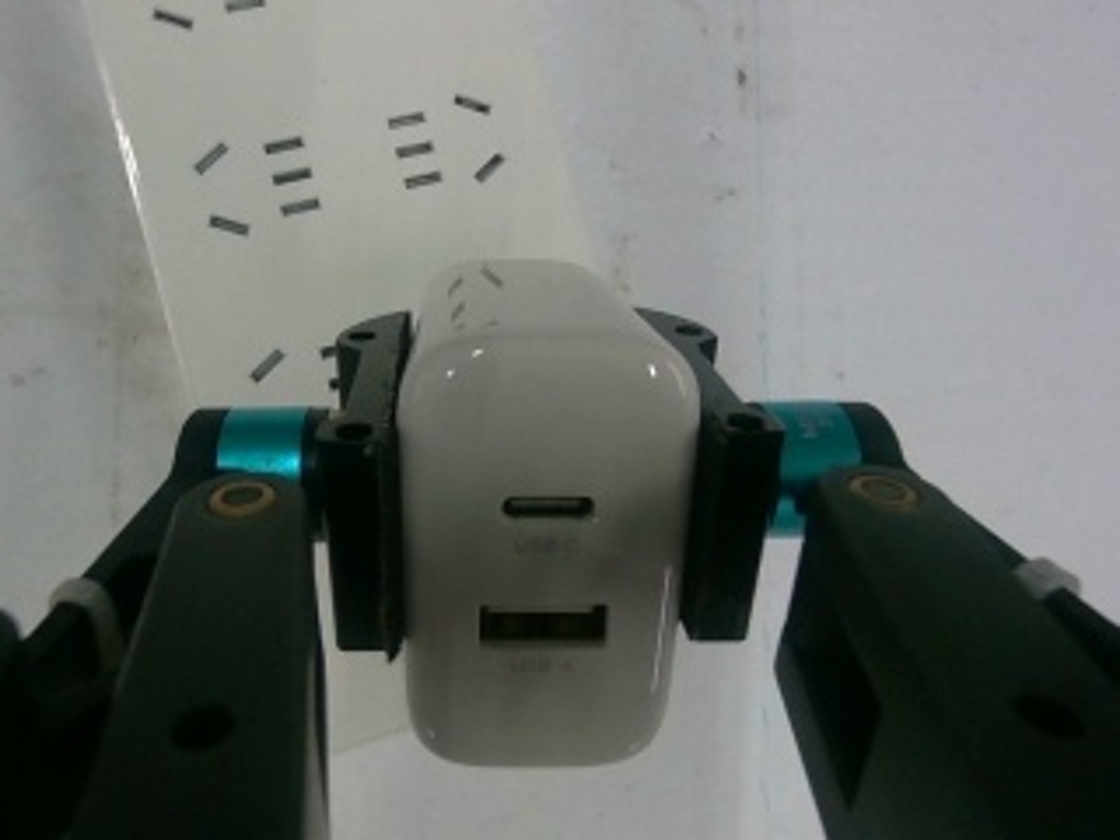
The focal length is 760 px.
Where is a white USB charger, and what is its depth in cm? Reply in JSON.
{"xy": [540, 526], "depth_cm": 8.3}
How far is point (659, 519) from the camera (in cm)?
8.4
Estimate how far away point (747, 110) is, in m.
0.20
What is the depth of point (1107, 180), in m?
0.22
